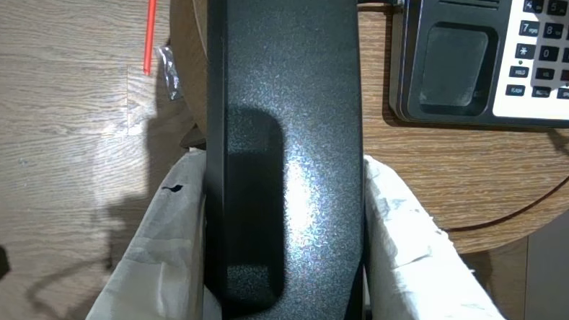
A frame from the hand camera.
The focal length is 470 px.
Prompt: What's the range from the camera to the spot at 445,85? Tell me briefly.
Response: Depth: 13.4 inches.

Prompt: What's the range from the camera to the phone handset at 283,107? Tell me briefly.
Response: Depth: 3.9 inches.

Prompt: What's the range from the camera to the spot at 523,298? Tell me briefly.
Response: Depth: 43.1 inches.

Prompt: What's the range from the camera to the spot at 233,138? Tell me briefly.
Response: Depth: 3.8 inches.

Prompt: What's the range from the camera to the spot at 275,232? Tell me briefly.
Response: Depth: 3.7 inches.

